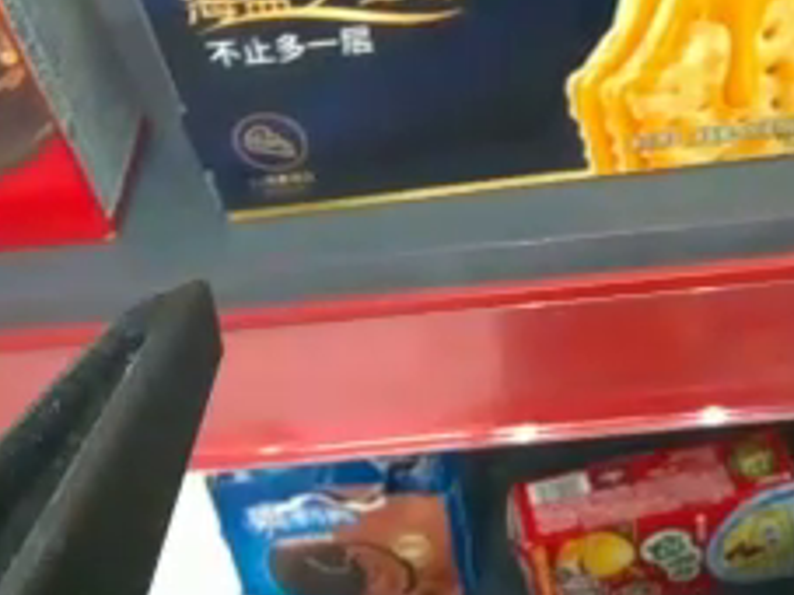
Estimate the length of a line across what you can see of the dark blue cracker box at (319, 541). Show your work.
Real size ≈ 12.4 cm
Edges: (228, 546), (469, 534)
Size in the image = √((469 − 228)² + (546 − 534)²) = 241 px
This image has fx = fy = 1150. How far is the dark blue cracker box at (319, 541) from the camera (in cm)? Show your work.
Depth = focal length × real size / size in the image = 1150 × 12.4 / 241 = 59.2 cm
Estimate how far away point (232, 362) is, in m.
0.26
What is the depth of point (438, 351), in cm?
25.5
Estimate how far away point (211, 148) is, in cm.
25.7
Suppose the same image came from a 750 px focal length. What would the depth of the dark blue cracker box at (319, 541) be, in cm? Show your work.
Depth = focal length × real size / size in the image = 750 × 12.4 / 241 = 38.6 cm
